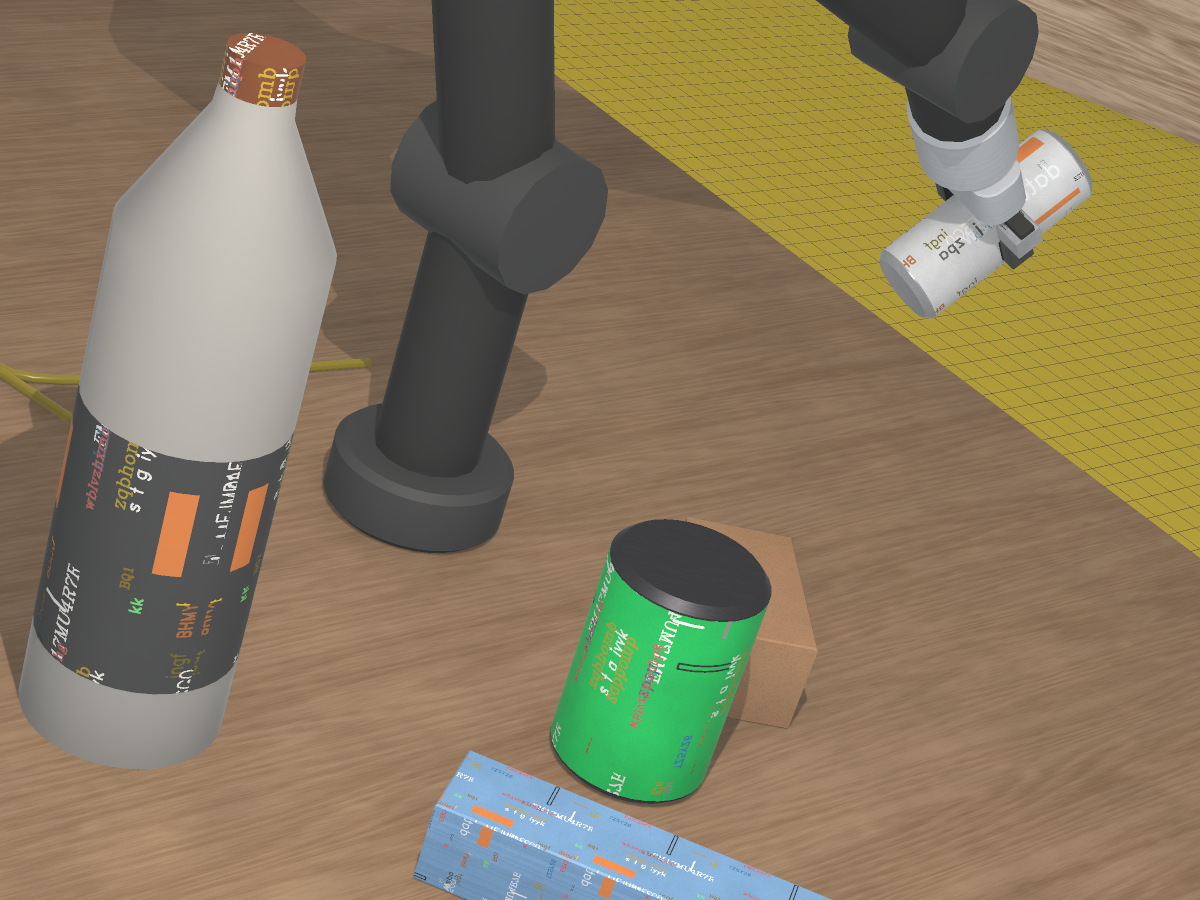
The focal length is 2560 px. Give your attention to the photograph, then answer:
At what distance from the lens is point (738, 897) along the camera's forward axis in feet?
3.423

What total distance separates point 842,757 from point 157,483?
388mm

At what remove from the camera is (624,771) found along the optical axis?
3.717 ft

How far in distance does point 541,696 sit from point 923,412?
1.469 ft

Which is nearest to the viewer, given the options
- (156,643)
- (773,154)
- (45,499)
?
(156,643)

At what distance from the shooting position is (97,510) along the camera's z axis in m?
1.015

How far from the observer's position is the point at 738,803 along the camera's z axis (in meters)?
1.167

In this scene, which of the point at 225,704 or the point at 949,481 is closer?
the point at 225,704

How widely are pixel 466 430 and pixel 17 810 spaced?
32.5cm

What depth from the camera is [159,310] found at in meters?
0.966

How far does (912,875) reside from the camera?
3.794 feet

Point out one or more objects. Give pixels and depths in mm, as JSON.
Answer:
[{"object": "bottle", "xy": [182, 427], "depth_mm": 988}]

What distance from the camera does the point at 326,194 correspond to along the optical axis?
1.592 m

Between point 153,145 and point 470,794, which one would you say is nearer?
point 470,794

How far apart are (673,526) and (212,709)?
0.219 metres

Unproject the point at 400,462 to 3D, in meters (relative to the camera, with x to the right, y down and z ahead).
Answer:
(-0.099, 0.006, 1.269)

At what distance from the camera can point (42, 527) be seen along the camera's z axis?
1.204 m

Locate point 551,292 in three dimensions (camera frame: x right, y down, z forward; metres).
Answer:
(-0.030, -0.096, 1.560)
